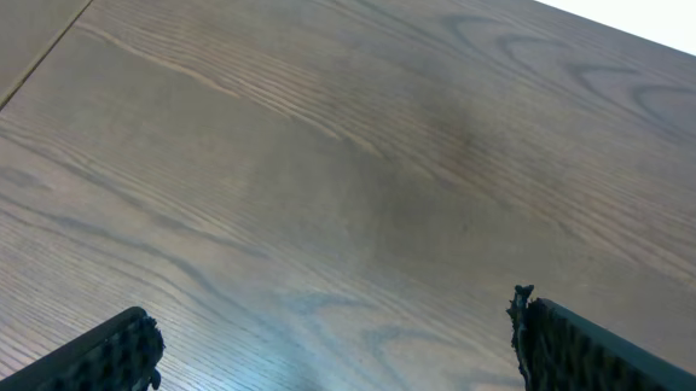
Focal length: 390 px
From the lens, point x=423, y=52 is about 593 millimetres away.
Along the camera's viewing axis, point x=410, y=293 is 482 millimetres out.
Seen from the camera, point x=395, y=293 lies at a depth of 481 millimetres.
From where the picture was taken, point x=645, y=292 is about 490 millimetres away.
From where the picture was taken, point x=413, y=314 is about 474 millimetres away.
The distance from the camera to point x=487, y=338 is 468 millimetres.
Point x=645, y=292 and point x=423, y=52 are 435 millimetres apart.
